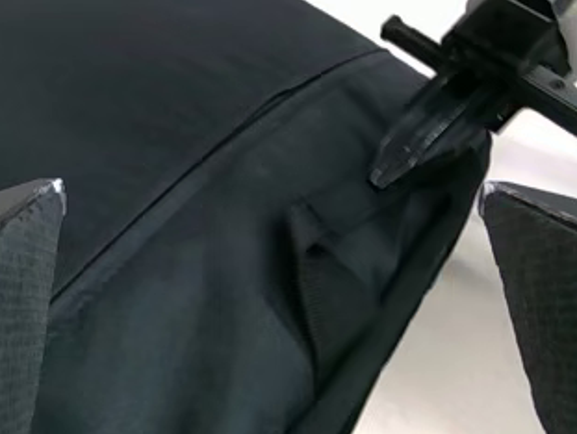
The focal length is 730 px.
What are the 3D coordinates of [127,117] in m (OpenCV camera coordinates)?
(-0.070, -0.043, 0.308)

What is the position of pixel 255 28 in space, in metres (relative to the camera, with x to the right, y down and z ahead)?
(-0.019, -0.106, 0.406)

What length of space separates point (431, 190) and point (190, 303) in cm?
14.8

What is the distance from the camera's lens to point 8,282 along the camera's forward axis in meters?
0.078

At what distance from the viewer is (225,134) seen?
1.067 ft

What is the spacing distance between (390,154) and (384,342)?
0.093 metres

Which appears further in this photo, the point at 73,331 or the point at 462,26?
the point at 462,26

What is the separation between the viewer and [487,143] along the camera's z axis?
0.377 meters

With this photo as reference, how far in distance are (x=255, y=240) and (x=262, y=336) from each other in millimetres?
42

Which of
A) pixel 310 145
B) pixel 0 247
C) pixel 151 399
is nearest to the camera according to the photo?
pixel 0 247

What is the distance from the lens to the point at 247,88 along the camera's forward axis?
0.357 m

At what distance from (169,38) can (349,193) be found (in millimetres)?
124

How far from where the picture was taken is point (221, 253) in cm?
28.3

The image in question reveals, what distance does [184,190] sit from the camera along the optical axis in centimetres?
29.5

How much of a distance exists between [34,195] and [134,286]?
16.8cm

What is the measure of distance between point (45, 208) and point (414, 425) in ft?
0.671

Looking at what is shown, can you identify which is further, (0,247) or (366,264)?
(366,264)

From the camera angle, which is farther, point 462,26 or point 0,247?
point 462,26

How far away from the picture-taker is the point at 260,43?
394 millimetres

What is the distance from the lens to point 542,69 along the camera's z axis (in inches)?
13.49

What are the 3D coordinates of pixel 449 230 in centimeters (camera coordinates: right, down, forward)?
(7.2, 0.5, 34.6)

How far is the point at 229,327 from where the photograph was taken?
26.4 cm

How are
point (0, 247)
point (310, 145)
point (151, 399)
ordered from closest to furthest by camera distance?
point (0, 247)
point (151, 399)
point (310, 145)
